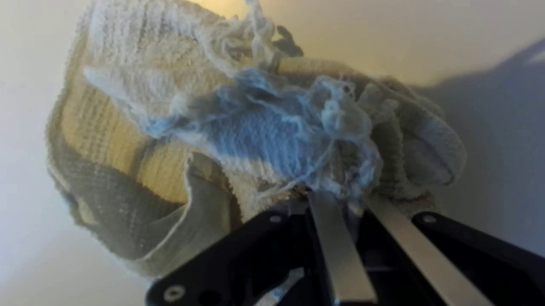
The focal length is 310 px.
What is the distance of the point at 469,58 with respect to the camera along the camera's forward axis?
155 mm

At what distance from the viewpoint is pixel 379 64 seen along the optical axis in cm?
15.9

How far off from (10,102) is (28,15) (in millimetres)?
52

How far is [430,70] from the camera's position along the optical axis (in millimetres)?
159

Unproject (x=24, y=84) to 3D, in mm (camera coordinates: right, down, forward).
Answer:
(-143, -40, 178)

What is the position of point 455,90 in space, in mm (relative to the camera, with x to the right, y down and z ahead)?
(93, -33, 161)

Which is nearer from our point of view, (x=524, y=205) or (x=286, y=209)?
(x=286, y=209)

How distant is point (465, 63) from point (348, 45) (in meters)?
0.06

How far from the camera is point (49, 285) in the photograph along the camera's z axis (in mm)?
230

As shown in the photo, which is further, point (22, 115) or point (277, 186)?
point (22, 115)

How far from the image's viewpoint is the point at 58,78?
6.91 inches

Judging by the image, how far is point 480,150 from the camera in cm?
17.0

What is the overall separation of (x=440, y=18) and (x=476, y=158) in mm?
78

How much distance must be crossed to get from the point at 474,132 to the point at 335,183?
0.10 meters

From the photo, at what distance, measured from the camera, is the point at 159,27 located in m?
0.14

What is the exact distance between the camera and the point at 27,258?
0.728 feet

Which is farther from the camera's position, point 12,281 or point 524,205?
point 12,281

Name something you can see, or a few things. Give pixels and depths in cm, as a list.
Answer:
- frayed white towel [251,127]: 13.0 cm
